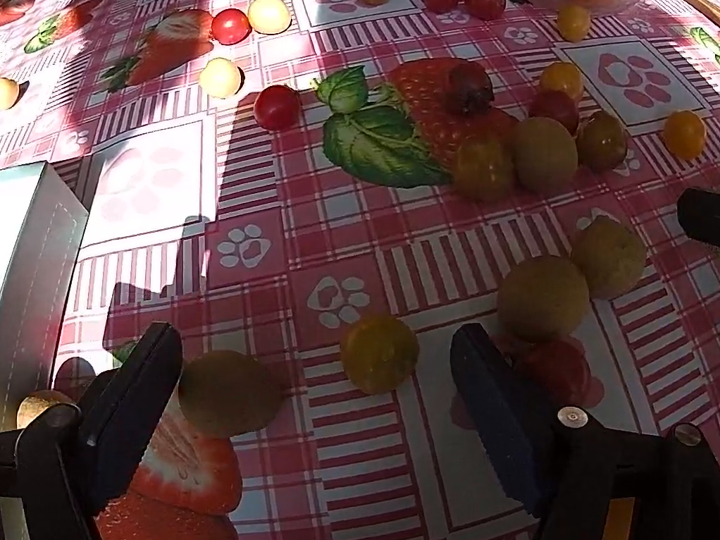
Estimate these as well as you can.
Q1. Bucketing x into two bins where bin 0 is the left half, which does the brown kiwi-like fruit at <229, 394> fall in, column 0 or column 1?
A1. column 0

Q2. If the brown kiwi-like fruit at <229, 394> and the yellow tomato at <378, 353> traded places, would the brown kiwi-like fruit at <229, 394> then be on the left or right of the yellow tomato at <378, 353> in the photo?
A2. right

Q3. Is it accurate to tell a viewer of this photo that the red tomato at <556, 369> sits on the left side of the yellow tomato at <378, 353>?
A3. no

